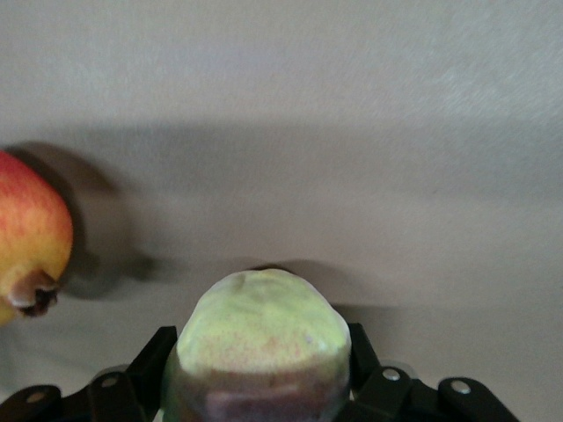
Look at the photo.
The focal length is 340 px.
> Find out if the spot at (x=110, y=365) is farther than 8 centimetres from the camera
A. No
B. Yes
B
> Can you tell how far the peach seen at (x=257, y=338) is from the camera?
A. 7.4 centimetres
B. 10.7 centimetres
B
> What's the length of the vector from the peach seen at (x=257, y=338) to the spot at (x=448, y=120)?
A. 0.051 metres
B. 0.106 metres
B
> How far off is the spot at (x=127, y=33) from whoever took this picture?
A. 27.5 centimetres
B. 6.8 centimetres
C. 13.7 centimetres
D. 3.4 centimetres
C
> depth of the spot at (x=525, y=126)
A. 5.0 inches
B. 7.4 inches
A
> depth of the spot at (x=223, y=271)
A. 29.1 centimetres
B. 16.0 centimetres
B
